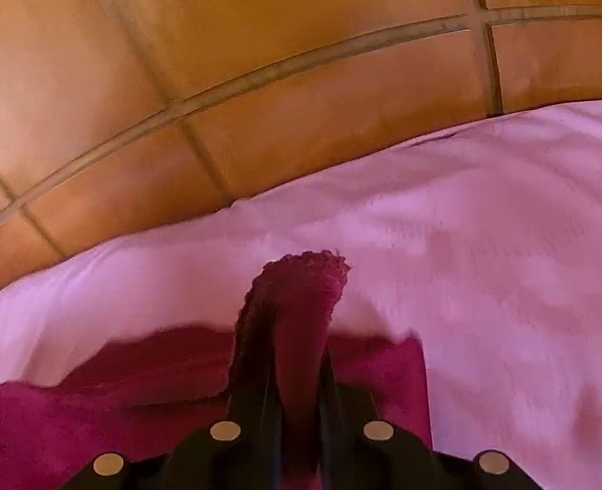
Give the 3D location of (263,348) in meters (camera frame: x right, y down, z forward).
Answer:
(-0.012, 0.032, 0.113)

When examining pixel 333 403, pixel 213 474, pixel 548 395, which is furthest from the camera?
pixel 548 395

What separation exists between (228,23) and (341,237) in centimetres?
29.1

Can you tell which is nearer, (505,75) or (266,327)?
(266,327)

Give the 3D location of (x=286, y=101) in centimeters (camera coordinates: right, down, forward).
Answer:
(-1.8, -18.5, 46.4)

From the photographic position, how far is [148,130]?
0.495 m

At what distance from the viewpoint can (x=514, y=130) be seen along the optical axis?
1.238 feet

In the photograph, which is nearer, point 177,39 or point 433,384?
point 433,384

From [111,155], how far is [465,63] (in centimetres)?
51.8

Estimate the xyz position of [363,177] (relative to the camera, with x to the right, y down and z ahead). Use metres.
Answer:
(0.069, -0.075, 0.413)

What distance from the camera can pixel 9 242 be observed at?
2.149ft

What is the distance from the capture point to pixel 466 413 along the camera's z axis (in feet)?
0.657

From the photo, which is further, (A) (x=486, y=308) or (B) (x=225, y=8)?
(B) (x=225, y=8)

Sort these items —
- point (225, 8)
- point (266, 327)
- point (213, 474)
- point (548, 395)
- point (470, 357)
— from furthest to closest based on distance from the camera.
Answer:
1. point (225, 8)
2. point (470, 357)
3. point (548, 395)
4. point (266, 327)
5. point (213, 474)

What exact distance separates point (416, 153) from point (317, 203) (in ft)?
0.424

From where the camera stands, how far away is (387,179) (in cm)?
39.4

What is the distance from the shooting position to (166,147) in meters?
0.514

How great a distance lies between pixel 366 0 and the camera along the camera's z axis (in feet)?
1.202

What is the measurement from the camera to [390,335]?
0.264m

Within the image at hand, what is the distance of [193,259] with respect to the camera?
423 mm

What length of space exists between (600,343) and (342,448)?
227 millimetres

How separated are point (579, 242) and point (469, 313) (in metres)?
0.122

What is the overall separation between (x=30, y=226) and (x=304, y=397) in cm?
76.4
